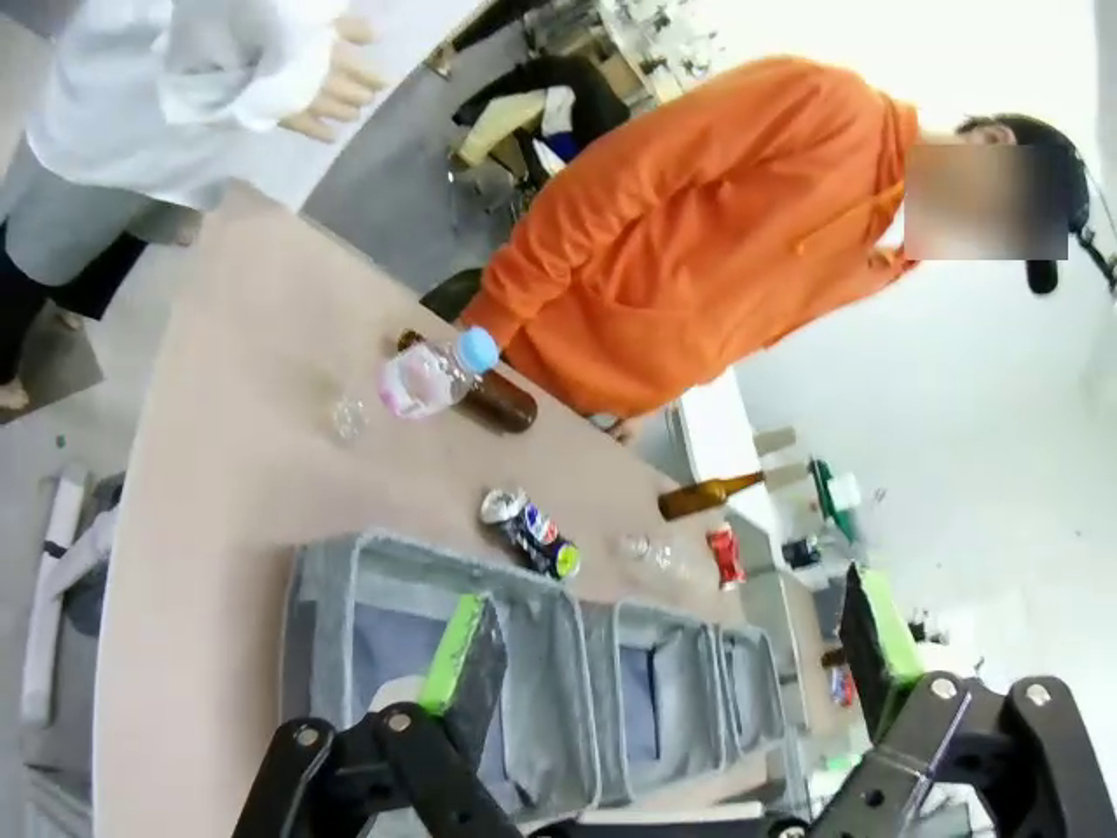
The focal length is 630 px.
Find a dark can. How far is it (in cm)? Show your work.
Pixel: (533, 533)
Endpoints: (487, 493), (575, 575)
Size in pixels = sqrt((575 - 487)^2 + (575 - 493)^2) = 120 px
Actual size: about 13.5 cm
Distance from the camera = focal length * actual size / size in pixels = 630 * 13.5 / 120 = 70.9 cm
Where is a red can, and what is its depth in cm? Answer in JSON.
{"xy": [725, 556], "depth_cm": 124.1}
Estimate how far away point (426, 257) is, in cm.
222.8
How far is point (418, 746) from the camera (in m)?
0.091
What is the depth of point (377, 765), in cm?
9.2
